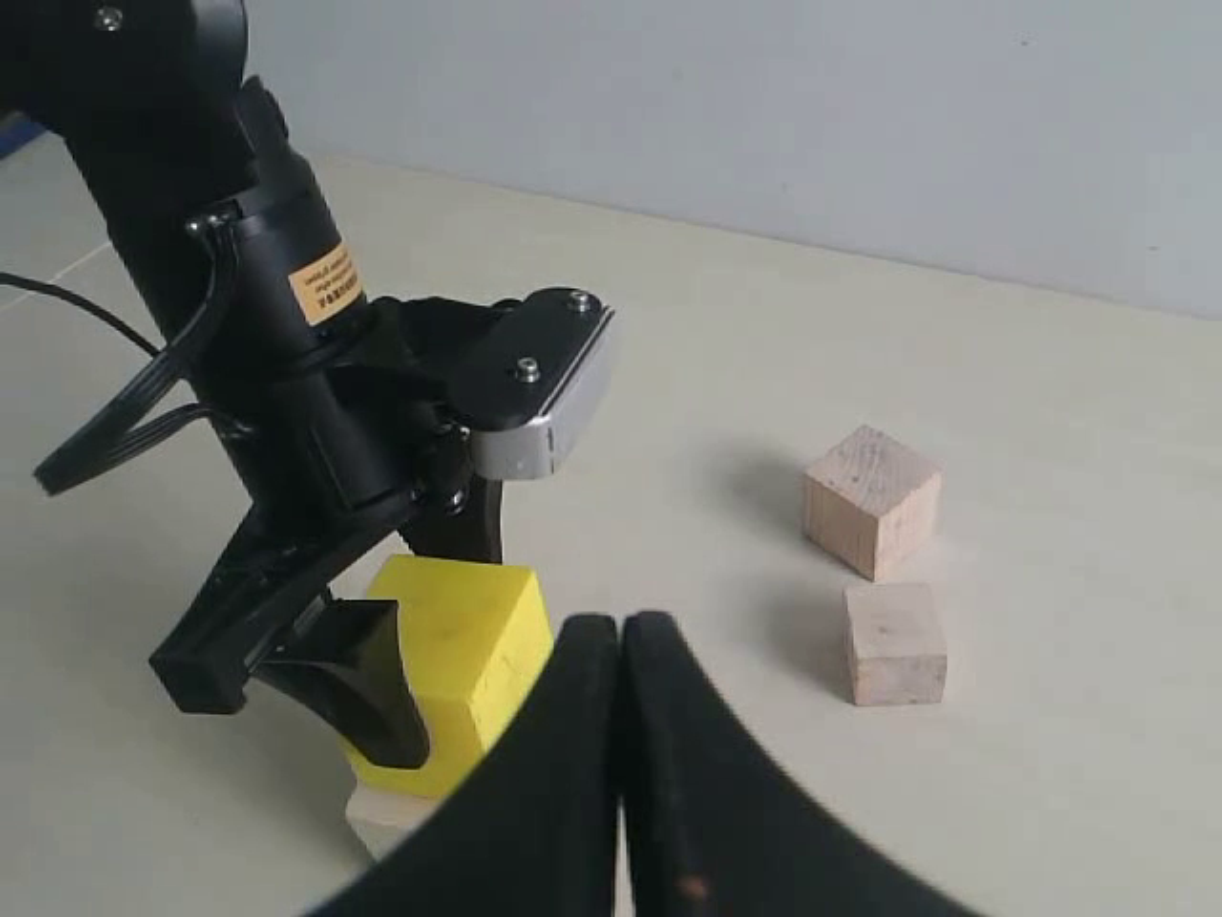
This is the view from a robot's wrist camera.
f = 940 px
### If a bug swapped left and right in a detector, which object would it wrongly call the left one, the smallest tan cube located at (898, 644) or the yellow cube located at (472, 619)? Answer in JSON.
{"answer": "the smallest tan cube"}

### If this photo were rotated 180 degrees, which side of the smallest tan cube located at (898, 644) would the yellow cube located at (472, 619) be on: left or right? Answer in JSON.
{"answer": "right"}

